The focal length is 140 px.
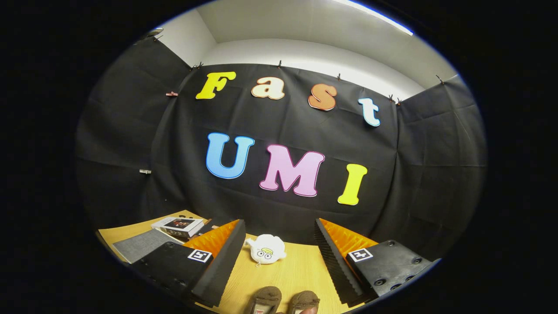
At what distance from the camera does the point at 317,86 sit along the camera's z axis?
3.097ft

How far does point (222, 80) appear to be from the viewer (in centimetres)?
95.4

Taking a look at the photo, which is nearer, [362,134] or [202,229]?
[202,229]

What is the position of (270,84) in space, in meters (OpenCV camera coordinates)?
(-0.095, -0.679, 0.938)

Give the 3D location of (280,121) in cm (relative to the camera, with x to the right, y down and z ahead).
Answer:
(-1.9, -30.7, 90.8)

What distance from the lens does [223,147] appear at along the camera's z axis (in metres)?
0.892

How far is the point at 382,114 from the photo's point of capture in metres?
0.932

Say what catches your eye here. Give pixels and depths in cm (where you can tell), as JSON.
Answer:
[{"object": "white wall", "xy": [305, 54]}, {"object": "bright light strip", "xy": [379, 15]}, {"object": "light wooden table", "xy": [287, 274]}, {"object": "grey mat", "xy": [141, 244]}, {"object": "small white plush toy", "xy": [266, 249], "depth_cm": 48.8}]

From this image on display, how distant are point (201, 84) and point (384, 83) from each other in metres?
1.870

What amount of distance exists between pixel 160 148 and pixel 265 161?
0.917 m

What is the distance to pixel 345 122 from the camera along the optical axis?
0.916 m

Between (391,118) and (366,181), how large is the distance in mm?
698

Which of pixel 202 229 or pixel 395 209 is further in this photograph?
pixel 395 209

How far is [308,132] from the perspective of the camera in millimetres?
900

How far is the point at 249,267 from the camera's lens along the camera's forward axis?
41.8 cm

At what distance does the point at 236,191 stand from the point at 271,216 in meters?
0.286

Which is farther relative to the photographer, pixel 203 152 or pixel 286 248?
pixel 203 152

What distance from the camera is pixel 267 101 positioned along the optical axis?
92.4 centimetres
